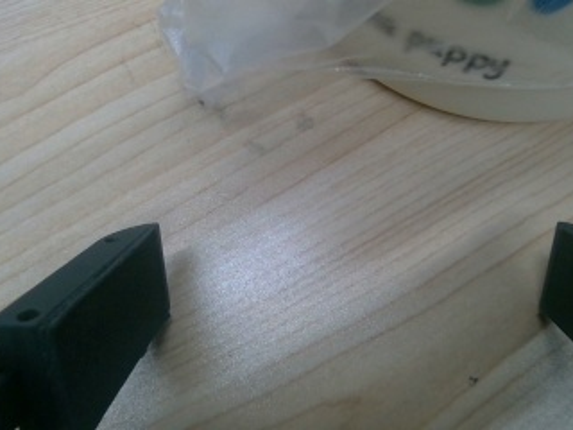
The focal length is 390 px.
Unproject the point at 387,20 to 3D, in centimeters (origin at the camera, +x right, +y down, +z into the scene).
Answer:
(2.4, -4.5, 8.9)

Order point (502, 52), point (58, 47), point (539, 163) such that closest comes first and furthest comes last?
point (502, 52) < point (539, 163) < point (58, 47)

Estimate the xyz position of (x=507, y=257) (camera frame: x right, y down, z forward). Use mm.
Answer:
(59, 11, 99)

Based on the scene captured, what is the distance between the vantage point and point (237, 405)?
91 mm

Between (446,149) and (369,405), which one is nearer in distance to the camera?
(369,405)

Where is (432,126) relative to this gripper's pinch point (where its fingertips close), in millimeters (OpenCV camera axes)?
(26, -34, 1)

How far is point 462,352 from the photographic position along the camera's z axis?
0.09 m

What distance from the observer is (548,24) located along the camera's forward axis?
0.08 meters

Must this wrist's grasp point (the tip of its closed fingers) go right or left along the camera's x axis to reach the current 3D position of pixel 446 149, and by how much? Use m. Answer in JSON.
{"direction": "right", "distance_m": 0.029}

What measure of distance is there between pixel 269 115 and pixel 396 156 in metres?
0.04

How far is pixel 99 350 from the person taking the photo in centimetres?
6.6

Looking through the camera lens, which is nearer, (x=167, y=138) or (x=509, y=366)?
(x=509, y=366)

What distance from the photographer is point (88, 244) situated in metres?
0.10

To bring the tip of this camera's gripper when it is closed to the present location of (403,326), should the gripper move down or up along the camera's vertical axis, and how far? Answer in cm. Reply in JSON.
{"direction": "down", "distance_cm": 2.0}

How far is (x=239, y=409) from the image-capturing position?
0.297 feet

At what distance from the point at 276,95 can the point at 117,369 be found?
0.276 feet

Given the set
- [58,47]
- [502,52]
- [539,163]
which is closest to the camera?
[502,52]

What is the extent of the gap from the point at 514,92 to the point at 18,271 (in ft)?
0.46

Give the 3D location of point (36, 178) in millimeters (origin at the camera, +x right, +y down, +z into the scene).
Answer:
(-69, -10, 113)

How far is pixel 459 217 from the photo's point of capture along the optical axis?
4.07 inches

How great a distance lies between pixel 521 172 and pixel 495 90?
0.082 ft

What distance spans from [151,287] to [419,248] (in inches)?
2.60

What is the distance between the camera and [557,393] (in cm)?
8.8

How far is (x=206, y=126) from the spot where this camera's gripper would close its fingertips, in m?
0.05

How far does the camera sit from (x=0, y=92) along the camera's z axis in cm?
12.3

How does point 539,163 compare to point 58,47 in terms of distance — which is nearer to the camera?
point 539,163

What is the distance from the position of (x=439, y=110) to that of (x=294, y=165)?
0.05m
